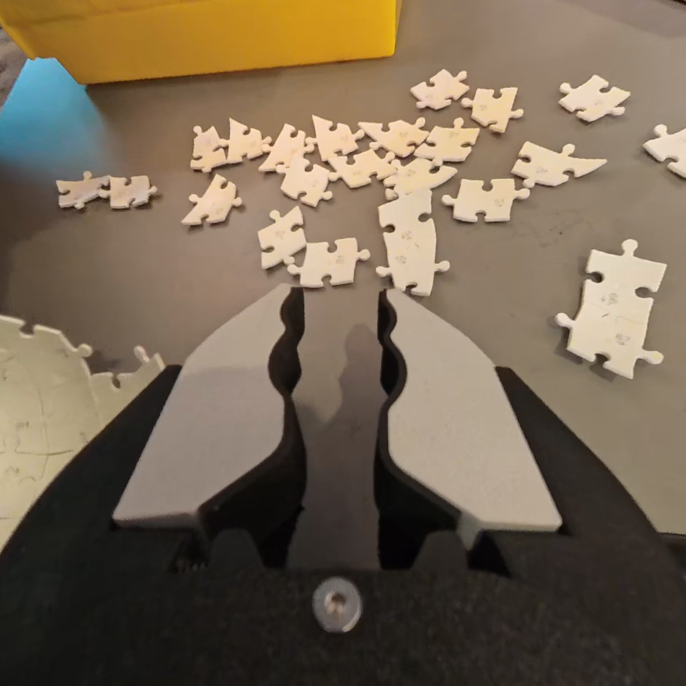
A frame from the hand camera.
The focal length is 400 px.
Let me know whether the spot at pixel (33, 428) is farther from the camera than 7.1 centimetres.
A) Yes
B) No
A
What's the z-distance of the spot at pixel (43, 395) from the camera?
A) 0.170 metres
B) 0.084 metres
A
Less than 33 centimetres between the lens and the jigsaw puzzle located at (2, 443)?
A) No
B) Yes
B
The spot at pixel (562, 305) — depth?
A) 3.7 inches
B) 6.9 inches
B
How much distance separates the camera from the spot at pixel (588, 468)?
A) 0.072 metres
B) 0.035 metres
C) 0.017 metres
A
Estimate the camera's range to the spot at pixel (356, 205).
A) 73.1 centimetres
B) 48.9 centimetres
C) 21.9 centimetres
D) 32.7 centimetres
C
